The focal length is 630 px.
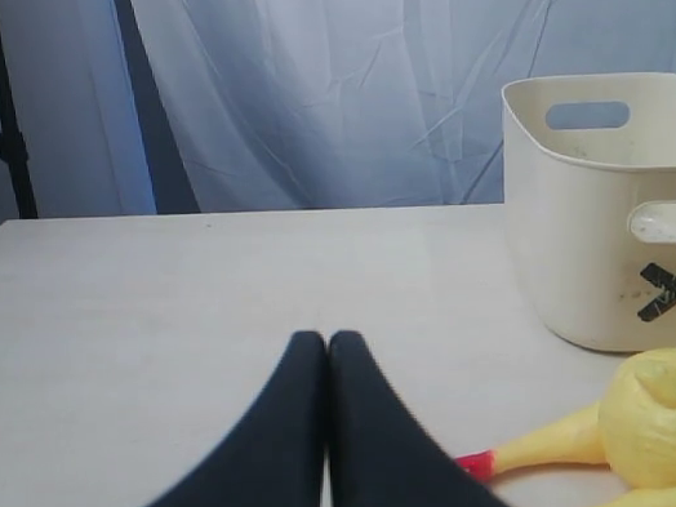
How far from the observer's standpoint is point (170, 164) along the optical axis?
1.014 m

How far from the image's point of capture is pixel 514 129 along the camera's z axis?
1.609 feet

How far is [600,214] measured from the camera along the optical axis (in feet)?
1.321

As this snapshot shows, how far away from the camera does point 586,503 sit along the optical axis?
35.5 cm

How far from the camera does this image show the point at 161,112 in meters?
0.962

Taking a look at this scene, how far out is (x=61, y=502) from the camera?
37.4 cm

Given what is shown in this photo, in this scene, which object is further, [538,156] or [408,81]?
[408,81]

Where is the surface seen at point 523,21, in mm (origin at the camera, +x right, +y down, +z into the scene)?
(218, -274, 740)

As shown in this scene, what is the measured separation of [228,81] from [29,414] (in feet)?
1.846

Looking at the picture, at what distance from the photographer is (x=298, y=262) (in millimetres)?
607

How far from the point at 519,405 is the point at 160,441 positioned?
0.754ft

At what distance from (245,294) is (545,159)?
0.916 feet

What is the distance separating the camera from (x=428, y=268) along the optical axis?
58.2 cm

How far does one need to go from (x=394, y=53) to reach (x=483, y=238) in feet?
0.941

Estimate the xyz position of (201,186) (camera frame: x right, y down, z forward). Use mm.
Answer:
(-221, -109, 1018)

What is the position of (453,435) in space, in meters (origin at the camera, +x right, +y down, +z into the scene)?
(0.071, 0.111, 0.403)

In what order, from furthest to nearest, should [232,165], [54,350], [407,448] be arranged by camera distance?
1. [232,165]
2. [54,350]
3. [407,448]

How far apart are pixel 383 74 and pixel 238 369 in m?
0.472

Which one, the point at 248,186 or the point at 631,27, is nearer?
the point at 631,27

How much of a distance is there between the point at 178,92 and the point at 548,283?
0.664 meters

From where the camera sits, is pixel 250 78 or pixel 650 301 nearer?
pixel 650 301

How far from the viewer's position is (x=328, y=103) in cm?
83.9

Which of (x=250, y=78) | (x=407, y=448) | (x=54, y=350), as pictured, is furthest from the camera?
(x=250, y=78)
